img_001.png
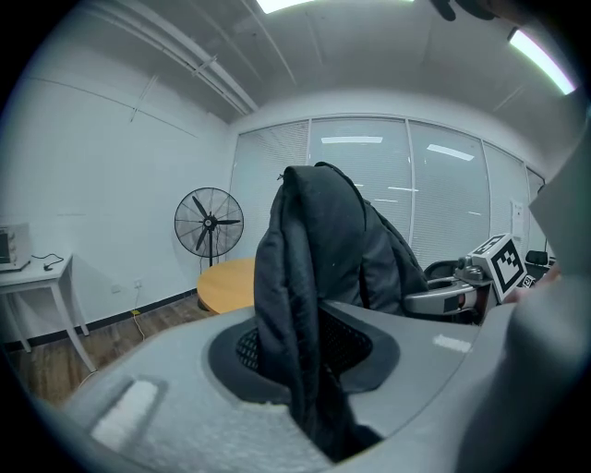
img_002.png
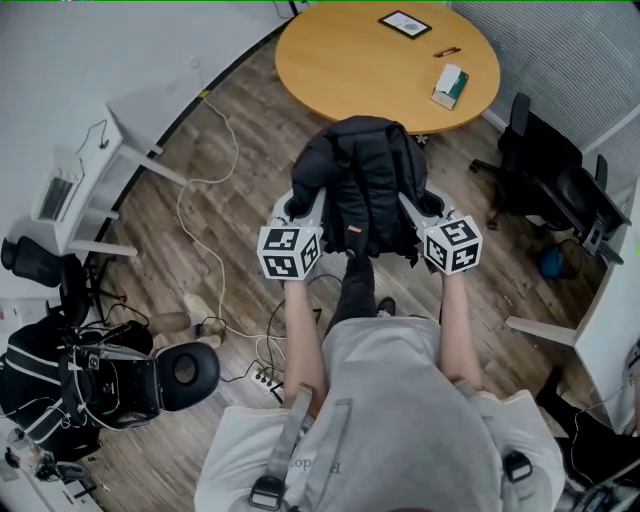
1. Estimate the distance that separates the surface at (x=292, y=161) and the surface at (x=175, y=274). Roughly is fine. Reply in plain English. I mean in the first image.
Approximately 6 ft.
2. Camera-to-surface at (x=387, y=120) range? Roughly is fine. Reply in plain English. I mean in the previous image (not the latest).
About 4 ft from the camera.
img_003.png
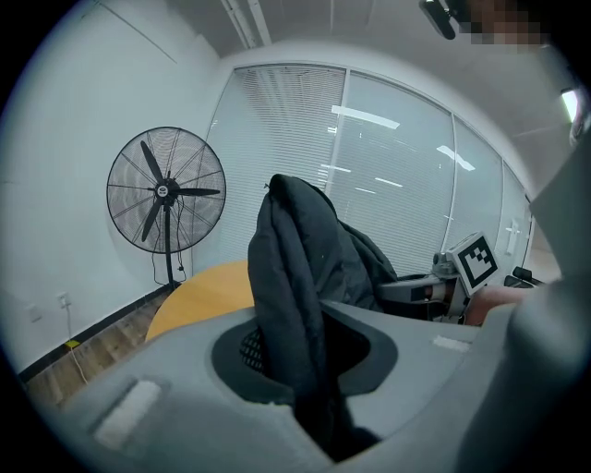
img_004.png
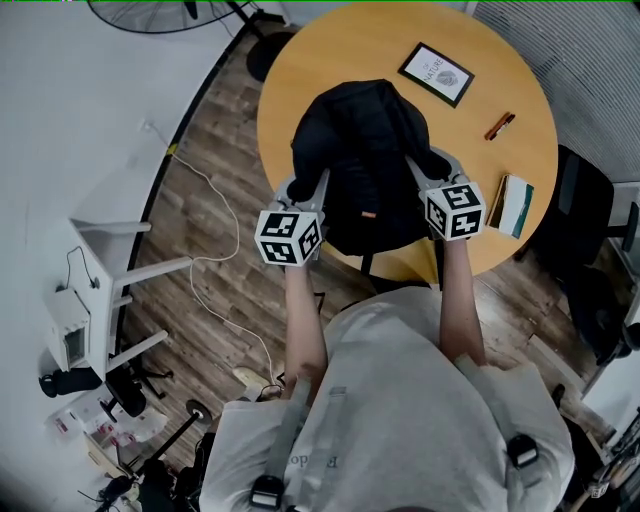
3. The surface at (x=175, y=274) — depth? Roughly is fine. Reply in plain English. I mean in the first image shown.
Depth: 5 ft.
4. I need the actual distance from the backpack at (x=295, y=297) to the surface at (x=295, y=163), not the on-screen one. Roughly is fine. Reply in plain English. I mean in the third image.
Around 3 ft.
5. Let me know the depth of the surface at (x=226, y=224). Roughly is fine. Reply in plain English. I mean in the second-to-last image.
The depth is 3 ft.
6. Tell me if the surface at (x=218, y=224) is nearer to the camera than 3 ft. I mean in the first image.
no
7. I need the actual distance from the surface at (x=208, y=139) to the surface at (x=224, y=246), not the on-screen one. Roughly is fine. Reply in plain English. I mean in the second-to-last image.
Best guess: 3 ft.
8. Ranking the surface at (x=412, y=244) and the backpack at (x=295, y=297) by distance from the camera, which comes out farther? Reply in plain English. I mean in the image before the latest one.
That's the surface at (x=412, y=244).
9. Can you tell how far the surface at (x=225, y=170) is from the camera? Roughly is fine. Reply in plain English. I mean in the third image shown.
It's about 3 ft away.
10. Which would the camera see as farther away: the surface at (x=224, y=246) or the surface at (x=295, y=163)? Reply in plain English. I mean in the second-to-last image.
The surface at (x=224, y=246) is more distant.
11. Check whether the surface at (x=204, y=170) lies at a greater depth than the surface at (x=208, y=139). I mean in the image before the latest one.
no
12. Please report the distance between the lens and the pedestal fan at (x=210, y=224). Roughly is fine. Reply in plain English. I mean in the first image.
4 ft.
